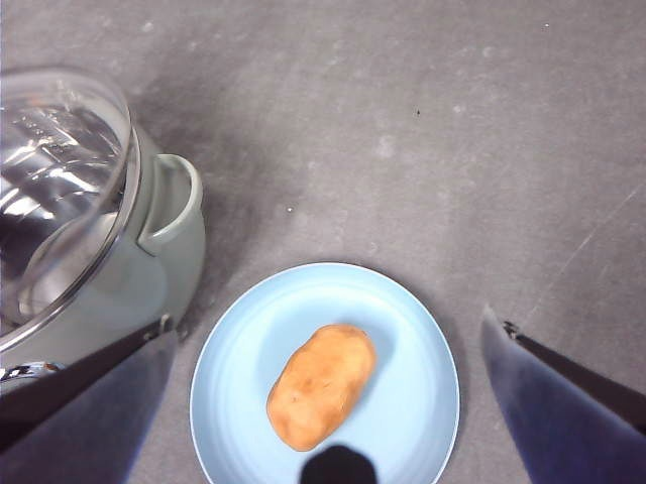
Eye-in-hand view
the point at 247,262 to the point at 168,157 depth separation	3.6 inches
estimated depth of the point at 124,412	4.0 inches
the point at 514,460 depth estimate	12.7 inches
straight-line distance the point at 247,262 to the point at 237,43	11.6 inches
